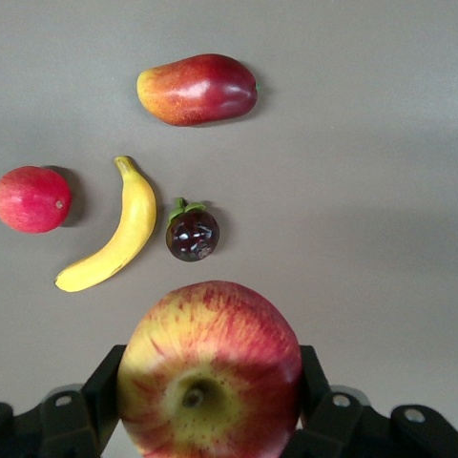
Q1. If the picture were rotated 90 degrees to the left, would the apple sit below or above the plain pinkish-red round fruit at <31, 198>?
A1. above

Q2. If you packed items into a bag while scanning the picture left to right, would the plain pinkish-red round fruit at <31, 198> go in after the apple?
A2. no

Q3. Were the dark purple fruit at <191, 235> swapped with the banana, would the dark purple fruit at <191, 235> move toward the right side of the frame?
A3. no

Q4. Assuming they are the same real size, which would fill less of this camera's frame, the apple or the plain pinkish-red round fruit at <31, 198>?
A4. the plain pinkish-red round fruit

Q5. If the image were displayed upside down on a monitor, which of the apple or the plain pinkish-red round fruit at <31, 198> would a viewer see further down the screen?
A5. the plain pinkish-red round fruit

Q6. If this camera image were flipped horizontally twice, which side of the banana would the dark purple fruit at <191, 235> be on: left or right?
A6. right

